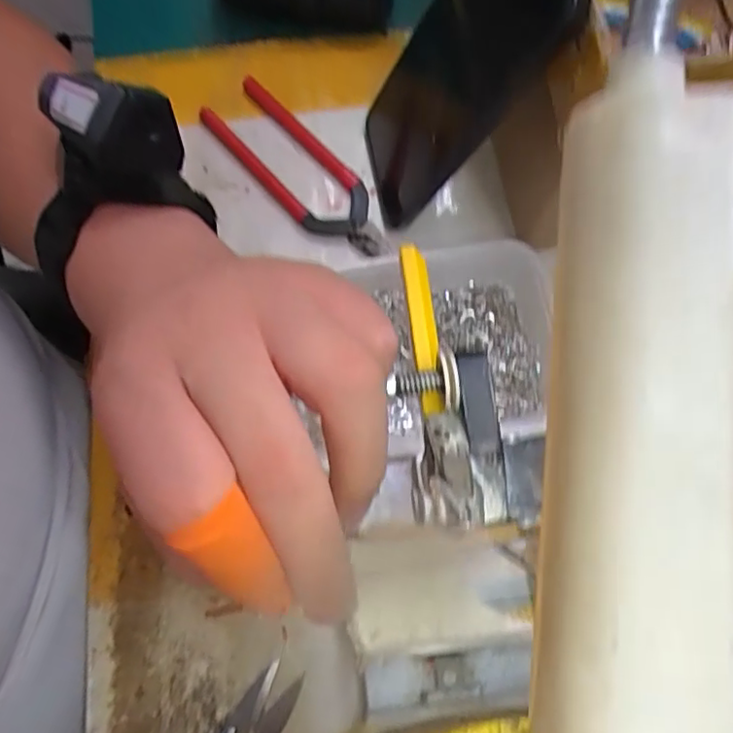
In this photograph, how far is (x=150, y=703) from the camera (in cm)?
30.6

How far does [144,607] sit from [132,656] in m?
0.023

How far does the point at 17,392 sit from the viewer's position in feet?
1.167

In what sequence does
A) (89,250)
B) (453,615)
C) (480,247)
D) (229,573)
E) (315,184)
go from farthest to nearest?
(315,184) > (480,247) > (453,615) > (89,250) > (229,573)

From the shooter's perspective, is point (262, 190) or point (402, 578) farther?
point (262, 190)

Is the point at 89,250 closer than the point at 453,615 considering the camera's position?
Yes

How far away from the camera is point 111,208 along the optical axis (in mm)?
253

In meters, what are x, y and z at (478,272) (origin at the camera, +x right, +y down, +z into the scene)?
(0.061, -0.051, 0.351)

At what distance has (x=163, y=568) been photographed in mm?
324

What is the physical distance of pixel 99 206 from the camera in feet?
0.832

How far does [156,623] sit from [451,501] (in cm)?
20.0

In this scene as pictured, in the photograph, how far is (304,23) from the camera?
39.0 centimetres

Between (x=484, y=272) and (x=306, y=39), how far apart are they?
0.602 ft

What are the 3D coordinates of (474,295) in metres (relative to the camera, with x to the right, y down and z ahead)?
(0.060, -0.039, 0.355)

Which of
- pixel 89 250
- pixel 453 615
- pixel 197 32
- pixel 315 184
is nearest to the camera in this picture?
pixel 89 250

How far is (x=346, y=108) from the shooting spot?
38.6 cm

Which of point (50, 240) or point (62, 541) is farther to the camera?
point (62, 541)

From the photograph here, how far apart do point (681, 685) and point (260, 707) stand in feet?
0.934

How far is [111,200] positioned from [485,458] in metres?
0.173

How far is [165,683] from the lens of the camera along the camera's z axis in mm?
307

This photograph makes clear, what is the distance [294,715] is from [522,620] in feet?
0.380

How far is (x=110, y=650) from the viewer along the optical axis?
0.313 meters

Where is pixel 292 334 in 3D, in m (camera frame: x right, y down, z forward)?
(-0.019, -0.008, 0.168)
